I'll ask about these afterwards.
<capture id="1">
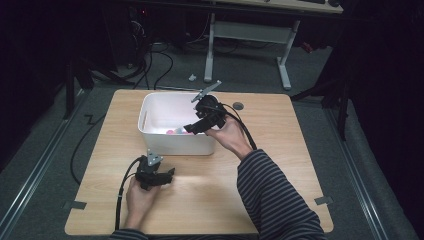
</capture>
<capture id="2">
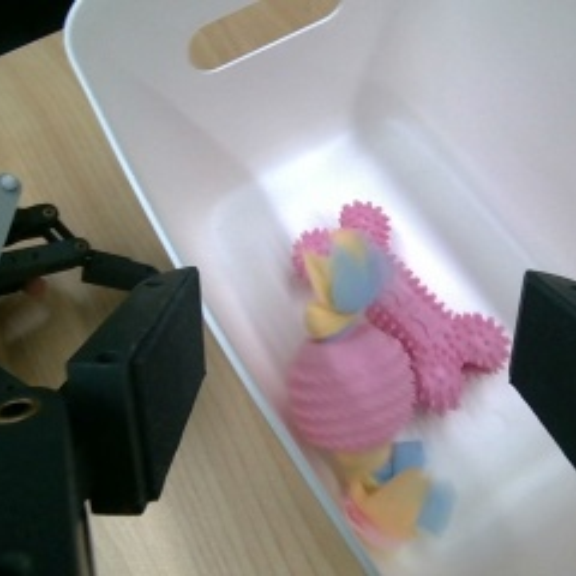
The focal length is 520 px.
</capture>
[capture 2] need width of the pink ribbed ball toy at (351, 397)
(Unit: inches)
2.2
